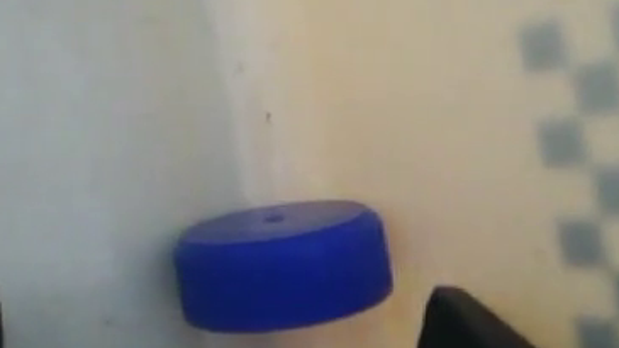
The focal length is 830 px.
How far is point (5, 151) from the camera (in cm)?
12.6
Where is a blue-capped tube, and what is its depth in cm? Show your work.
Pixel: (284, 265)
Endpoints: (178, 283), (388, 251)
Span in the image = √((388 − 178)² + (283 − 251)²) = 212 px
Actual span ≈ 3.1 cm
Depth = focal length × actual span ÷ span in the image = 830 × 3.1 ÷ 212 = 12.1 cm
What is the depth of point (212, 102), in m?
0.140
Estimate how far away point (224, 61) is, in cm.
14.1
